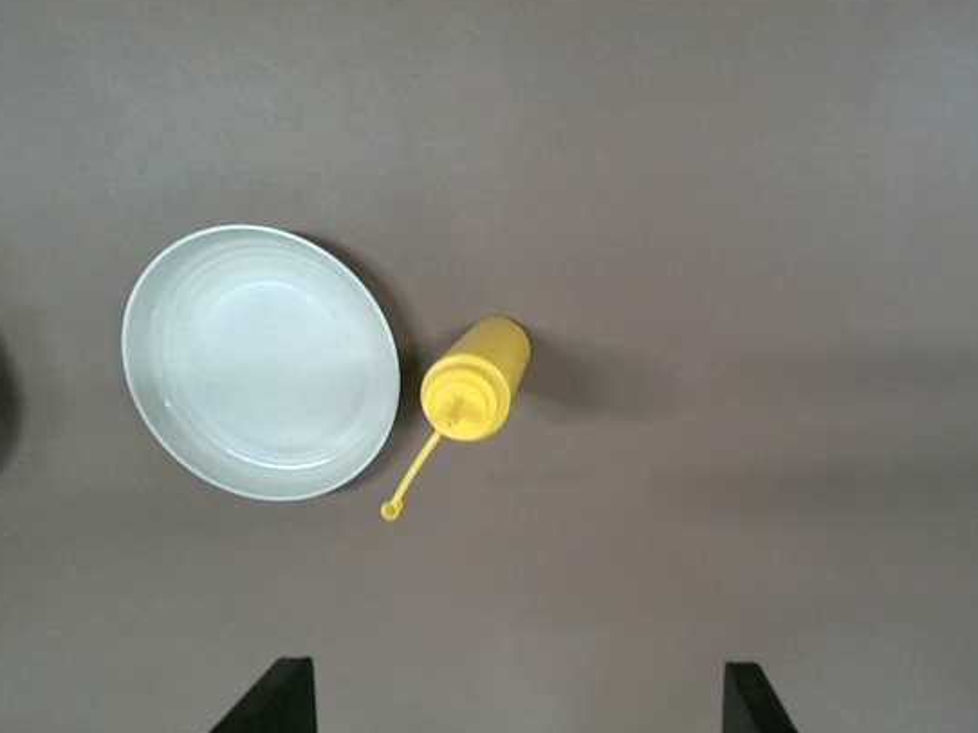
The side offset from the fingertips to the plate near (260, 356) works out to 21.2 cm left.
Lining up the fingers on the yellow squeeze bottle means moving them 3.8 cm left and 5.7 cm up.
By my estimate, the yellow squeeze bottle is 35.8 cm from the camera.
The approach depth from the fingertips to the plate is about 35.5 cm.
